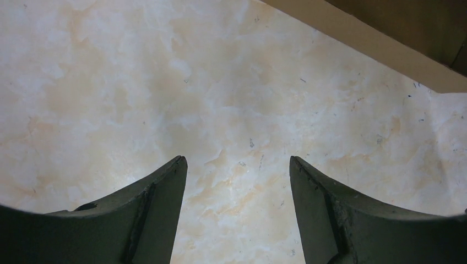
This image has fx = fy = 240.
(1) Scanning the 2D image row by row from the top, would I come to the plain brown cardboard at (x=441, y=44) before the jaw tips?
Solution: yes
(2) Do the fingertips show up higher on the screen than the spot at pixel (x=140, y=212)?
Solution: yes
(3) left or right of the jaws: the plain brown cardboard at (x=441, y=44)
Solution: right
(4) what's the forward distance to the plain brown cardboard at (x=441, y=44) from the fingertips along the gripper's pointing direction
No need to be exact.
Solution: 18 centimetres
